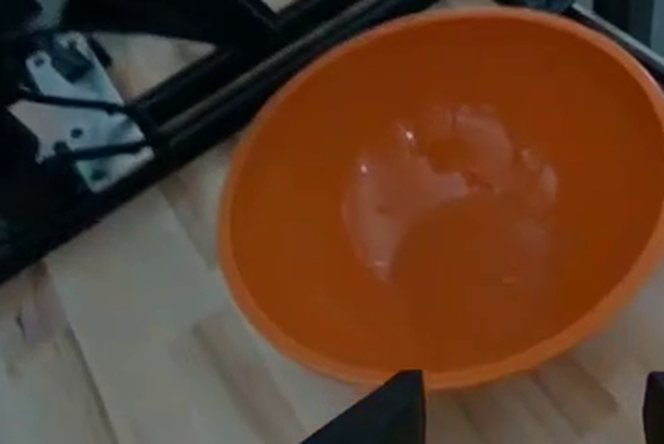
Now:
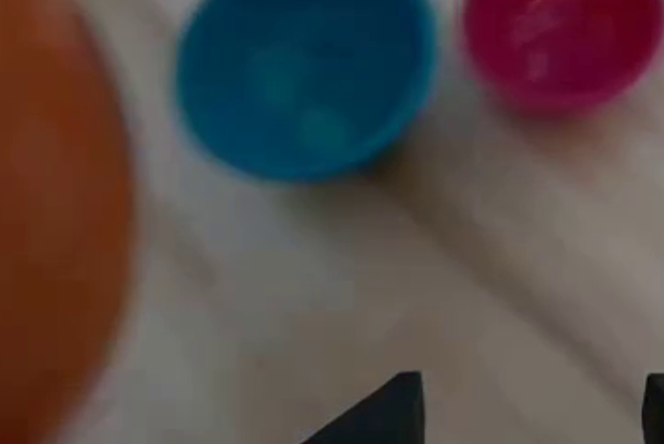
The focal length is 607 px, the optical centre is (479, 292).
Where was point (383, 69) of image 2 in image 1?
out of view
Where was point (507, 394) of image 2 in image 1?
out of view
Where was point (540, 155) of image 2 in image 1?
out of view
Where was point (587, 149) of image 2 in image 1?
out of view
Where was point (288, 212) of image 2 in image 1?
out of view
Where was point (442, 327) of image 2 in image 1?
out of view
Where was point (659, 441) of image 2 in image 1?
on the gripper
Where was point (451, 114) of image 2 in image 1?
out of view
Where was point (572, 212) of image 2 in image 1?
out of view
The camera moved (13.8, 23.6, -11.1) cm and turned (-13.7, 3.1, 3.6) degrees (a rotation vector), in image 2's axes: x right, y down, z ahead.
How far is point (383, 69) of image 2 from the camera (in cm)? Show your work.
Same point in image 1: out of view, so can't triangulate
Estimated depth ≈ 37.9 cm
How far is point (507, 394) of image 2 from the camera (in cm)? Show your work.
Same point in image 1: out of view, so can't triangulate
Estimated depth ≈ 33.4 cm
